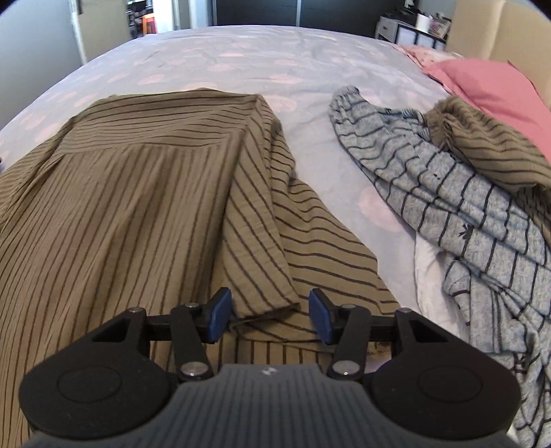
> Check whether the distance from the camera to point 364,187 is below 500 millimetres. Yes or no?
yes
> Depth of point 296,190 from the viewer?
about 255 millimetres
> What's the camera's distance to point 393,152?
about 264 millimetres
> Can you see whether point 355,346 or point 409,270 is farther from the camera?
point 409,270
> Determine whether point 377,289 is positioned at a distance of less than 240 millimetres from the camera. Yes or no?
yes
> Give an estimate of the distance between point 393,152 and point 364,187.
about 55 millimetres
